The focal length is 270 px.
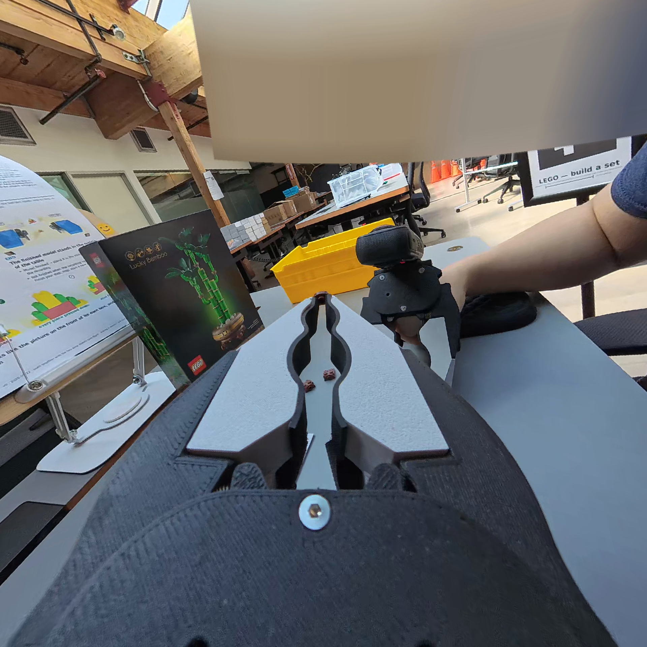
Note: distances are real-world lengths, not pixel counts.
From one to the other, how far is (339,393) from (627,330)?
52.7 centimetres

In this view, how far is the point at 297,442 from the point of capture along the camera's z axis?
0.252 feet

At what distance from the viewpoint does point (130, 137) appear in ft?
15.921

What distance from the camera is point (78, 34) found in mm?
2954

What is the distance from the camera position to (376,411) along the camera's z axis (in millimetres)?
73

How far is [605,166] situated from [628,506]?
0.822 meters

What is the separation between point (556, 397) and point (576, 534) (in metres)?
0.114

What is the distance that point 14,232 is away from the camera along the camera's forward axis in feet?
1.241

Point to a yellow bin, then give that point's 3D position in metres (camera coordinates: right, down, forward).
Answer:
[325, 266], at (0.005, -0.129, 0.611)

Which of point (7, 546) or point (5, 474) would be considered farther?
point (5, 474)

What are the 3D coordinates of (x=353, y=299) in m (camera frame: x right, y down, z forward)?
(0.066, -0.054, 0.597)

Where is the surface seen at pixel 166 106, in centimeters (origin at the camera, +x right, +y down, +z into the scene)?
(-231.2, -319.8, 400.9)

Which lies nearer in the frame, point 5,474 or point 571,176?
point 571,176

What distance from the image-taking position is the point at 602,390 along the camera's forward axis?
0.232 meters

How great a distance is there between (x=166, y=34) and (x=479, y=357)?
551.8 centimetres

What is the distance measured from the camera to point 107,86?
3.990 metres

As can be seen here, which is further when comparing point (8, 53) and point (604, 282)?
point (8, 53)

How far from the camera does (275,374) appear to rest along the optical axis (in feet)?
0.281
